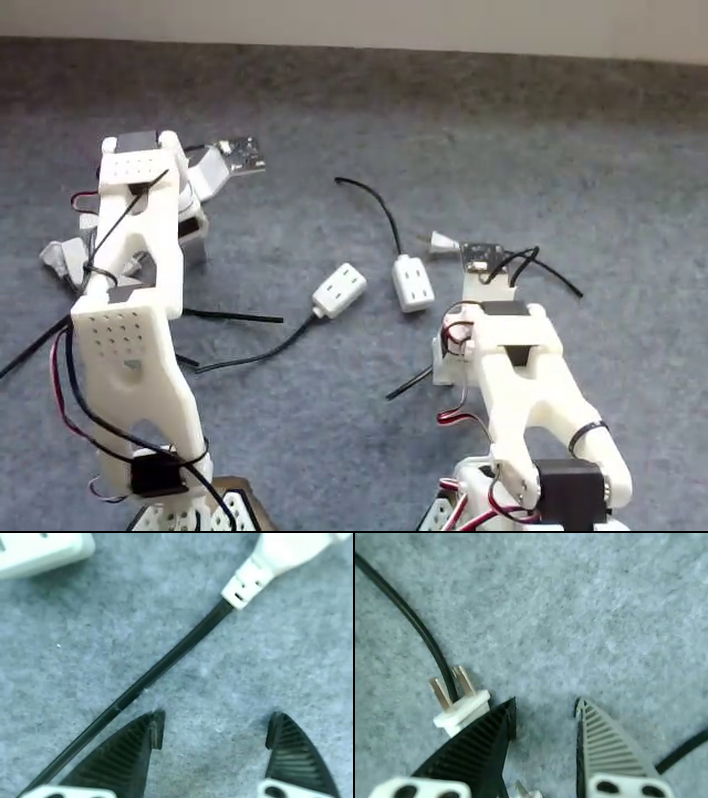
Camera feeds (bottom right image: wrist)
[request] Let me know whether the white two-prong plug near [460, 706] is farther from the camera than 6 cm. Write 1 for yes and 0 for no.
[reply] 1
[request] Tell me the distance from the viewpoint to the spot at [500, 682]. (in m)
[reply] ~0.126 m.
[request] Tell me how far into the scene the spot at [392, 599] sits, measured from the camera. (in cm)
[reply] ~10.8 cm.
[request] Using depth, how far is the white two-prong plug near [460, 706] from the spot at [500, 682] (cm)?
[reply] ~2.2 cm.
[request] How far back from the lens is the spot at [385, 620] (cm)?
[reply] ~11.6 cm.
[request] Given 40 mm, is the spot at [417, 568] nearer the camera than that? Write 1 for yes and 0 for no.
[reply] 0
